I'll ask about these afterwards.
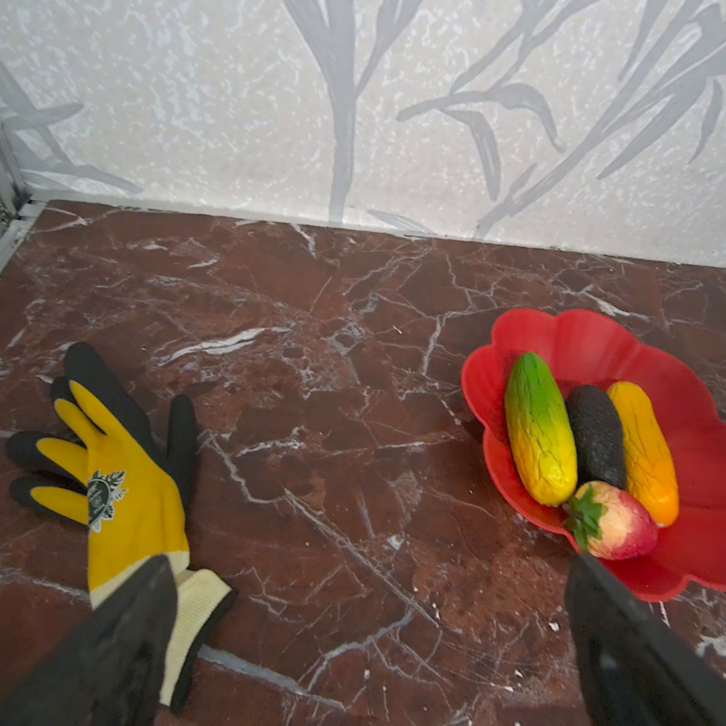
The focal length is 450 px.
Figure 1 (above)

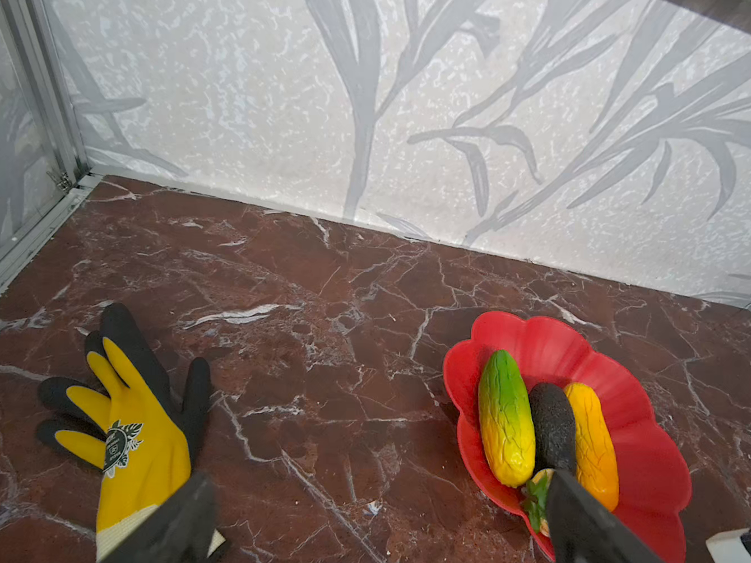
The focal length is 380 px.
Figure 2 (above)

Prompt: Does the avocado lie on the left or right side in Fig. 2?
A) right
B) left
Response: A)

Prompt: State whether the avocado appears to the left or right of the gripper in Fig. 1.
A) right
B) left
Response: A)

